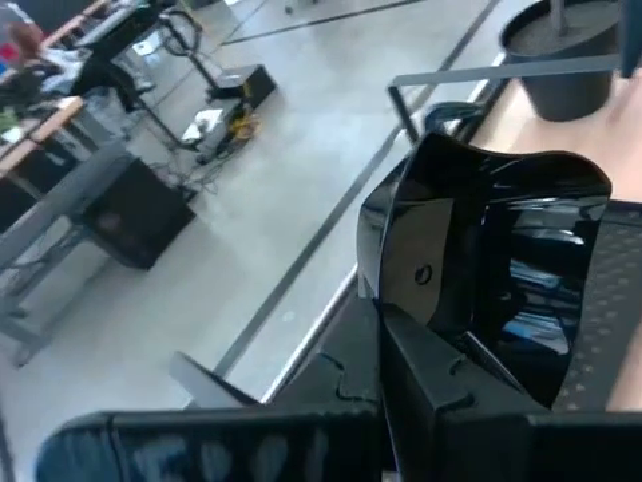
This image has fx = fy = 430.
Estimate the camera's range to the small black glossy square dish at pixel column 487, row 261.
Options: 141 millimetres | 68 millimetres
141 millimetres
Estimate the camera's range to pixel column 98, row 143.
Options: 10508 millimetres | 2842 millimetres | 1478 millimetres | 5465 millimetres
2842 millimetres
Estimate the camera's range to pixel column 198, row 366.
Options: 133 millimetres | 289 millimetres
289 millimetres
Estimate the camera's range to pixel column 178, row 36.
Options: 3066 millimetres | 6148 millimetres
3066 millimetres
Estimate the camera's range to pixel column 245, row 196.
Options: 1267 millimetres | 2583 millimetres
2583 millimetres
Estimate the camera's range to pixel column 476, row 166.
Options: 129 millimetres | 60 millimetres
129 millimetres
